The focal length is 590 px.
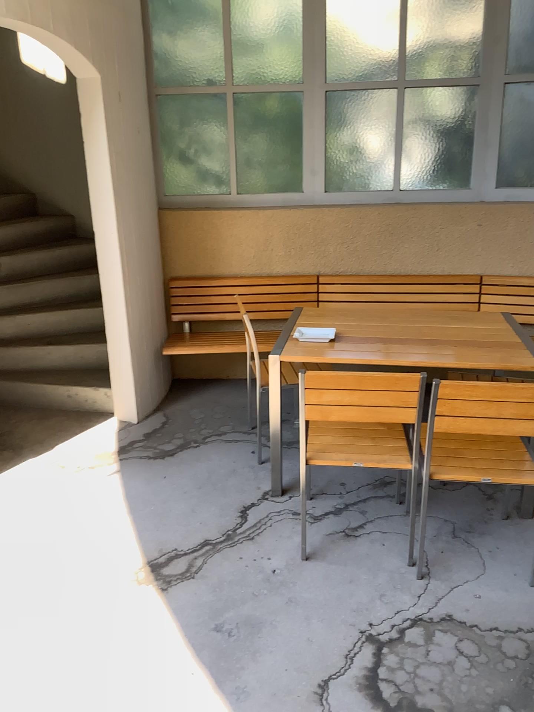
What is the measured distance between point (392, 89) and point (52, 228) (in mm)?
2861

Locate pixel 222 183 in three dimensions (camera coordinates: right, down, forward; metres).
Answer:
(-0.31, -1.17, 4.21)

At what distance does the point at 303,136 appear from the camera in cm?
407

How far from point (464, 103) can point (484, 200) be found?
64cm

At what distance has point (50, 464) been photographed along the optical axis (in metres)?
3.23

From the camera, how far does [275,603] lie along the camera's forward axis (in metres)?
2.20

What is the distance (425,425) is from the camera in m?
2.13

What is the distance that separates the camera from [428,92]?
3908mm

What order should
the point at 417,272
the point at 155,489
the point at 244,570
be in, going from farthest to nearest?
1. the point at 417,272
2. the point at 155,489
3. the point at 244,570

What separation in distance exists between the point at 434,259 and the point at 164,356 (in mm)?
1944

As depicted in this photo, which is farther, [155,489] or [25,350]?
[25,350]

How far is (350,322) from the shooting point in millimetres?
3164

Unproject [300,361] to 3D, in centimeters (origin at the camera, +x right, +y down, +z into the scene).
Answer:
(13, 5, 231)

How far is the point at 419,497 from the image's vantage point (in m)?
2.22

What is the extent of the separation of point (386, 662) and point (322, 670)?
0.70 ft

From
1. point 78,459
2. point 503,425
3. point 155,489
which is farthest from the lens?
point 78,459

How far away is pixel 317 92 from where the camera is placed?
3.99 metres

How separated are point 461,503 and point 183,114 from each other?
9.99 feet

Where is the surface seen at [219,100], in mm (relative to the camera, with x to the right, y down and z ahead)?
(-313, -1685, 4027)

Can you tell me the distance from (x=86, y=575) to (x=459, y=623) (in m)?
1.43

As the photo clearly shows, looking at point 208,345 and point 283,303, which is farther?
point 283,303

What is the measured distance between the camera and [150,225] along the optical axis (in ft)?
12.4

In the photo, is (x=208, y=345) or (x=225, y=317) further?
(x=225, y=317)
